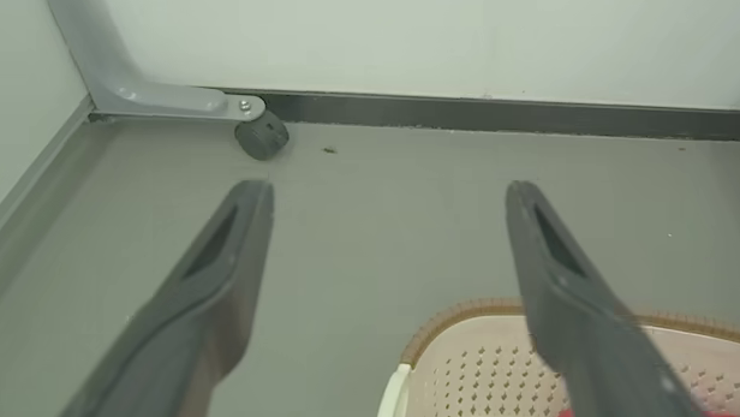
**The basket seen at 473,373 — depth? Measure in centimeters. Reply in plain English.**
Looking through the camera, the basket seen at 473,373 is about 45.9 cm away.

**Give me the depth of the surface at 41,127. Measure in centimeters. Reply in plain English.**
The distance between the lens and the surface at 41,127 is 62.9 cm.

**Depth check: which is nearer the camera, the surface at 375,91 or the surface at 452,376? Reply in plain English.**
Of the two, the surface at 375,91 and the surface at 452,376, the one nearest the camera is the surface at 452,376.

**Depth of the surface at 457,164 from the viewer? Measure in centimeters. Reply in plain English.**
Seen from the camera, the surface at 457,164 lies at a depth of 72.0 cm.

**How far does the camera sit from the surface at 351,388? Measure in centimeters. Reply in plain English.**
The distance from the camera to the surface at 351,388 is 52.9 cm.

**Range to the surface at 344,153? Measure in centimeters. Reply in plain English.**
The surface at 344,153 sits 73.4 cm from the camera.

